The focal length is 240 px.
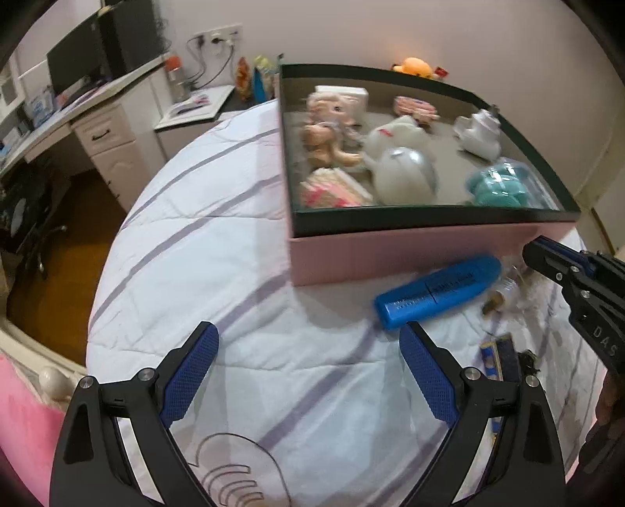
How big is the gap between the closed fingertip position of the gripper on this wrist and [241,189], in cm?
9.1

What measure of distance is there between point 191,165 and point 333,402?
182mm

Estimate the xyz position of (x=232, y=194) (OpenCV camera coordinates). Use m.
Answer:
(-0.048, -0.041, 0.145)

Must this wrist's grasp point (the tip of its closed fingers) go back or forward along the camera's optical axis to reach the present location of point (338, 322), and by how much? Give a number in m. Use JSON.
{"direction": "back", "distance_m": 0.025}

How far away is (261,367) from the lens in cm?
9.3

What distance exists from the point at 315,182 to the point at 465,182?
0.454 feet

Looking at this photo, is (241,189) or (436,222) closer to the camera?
(436,222)

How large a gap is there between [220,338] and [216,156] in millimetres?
138

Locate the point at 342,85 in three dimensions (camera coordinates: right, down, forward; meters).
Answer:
(0.035, -0.174, 0.195)

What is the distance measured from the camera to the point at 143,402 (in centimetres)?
5.0

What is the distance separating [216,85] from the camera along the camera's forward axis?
2.681ft

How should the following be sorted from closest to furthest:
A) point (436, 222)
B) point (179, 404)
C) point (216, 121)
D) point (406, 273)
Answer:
point (179, 404) → point (436, 222) → point (406, 273) → point (216, 121)

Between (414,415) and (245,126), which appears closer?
(414,415)

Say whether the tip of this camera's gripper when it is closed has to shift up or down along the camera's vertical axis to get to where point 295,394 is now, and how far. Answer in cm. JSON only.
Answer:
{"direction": "down", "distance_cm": 2.2}

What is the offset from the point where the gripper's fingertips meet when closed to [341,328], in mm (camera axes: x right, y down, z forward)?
(16, -3, -27)

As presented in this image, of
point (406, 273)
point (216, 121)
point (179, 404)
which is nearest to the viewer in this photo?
point (179, 404)

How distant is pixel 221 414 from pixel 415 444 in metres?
0.086

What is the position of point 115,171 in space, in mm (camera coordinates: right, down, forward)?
(-737, -332, 656)

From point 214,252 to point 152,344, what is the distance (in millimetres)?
59

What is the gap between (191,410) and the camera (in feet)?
0.262

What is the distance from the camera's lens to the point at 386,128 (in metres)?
0.121

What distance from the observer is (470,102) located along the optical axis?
0.656 ft

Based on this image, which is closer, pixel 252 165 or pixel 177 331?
pixel 177 331

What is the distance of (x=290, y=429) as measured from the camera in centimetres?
8.0

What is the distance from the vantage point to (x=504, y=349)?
0.283 feet

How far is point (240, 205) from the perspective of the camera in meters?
0.139

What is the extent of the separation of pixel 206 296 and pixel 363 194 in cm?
9.0
